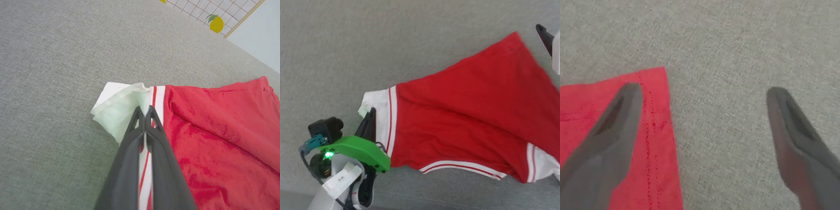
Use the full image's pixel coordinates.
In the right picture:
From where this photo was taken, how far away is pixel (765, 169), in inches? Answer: It's roughly 8.0 inches from the lens.
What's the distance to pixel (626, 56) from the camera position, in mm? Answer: About 212 millimetres.
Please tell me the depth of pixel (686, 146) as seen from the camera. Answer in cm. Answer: Roughly 20.1 centimetres.
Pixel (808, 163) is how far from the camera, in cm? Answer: Looks like 8.2 centimetres.
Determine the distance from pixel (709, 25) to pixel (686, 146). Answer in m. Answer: Looks like 0.089 metres.
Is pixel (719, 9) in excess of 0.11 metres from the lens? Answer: Yes.
